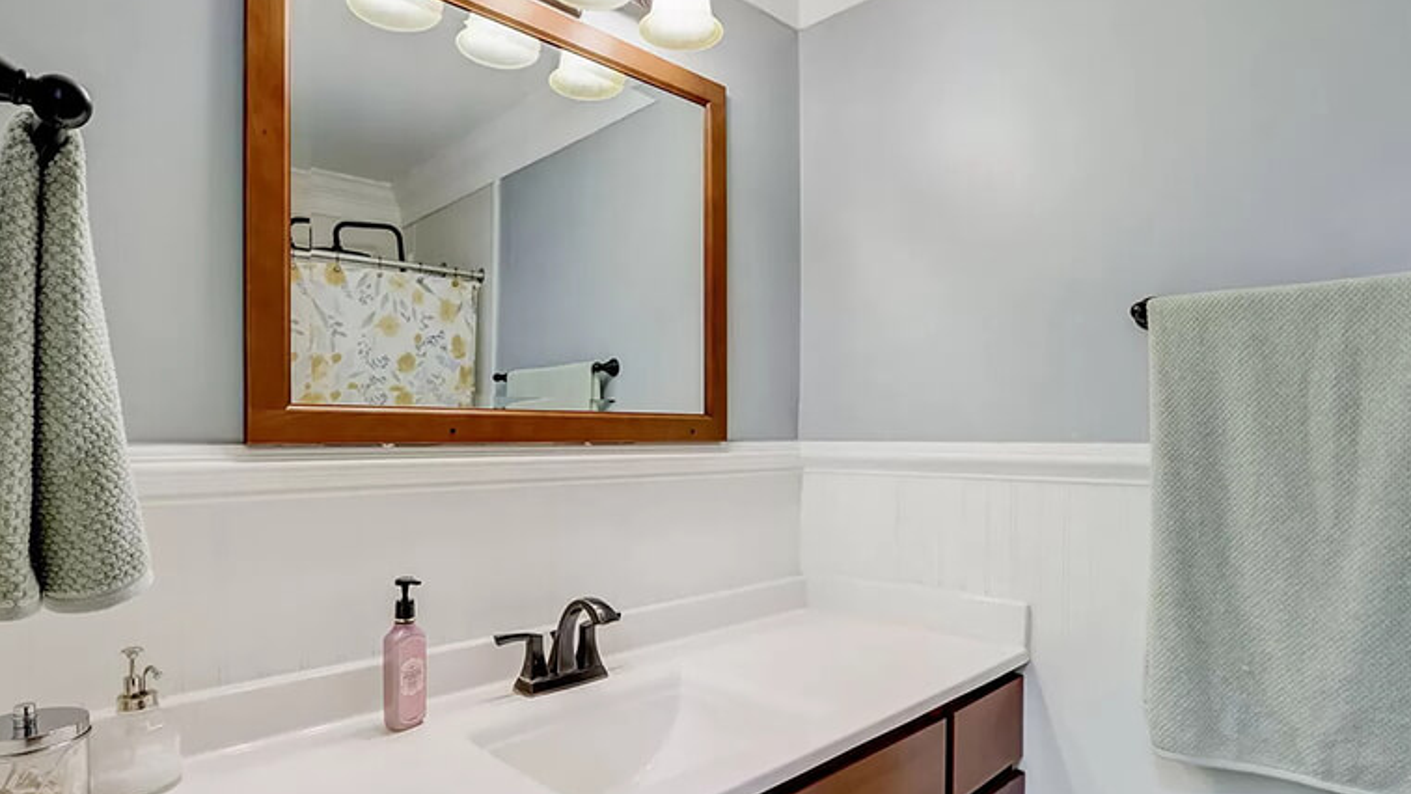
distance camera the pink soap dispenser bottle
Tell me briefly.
About 1050 millimetres.
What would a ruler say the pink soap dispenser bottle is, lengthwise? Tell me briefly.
Maybe 166 millimetres.
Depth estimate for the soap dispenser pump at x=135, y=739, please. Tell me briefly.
Close to 885 millimetres.
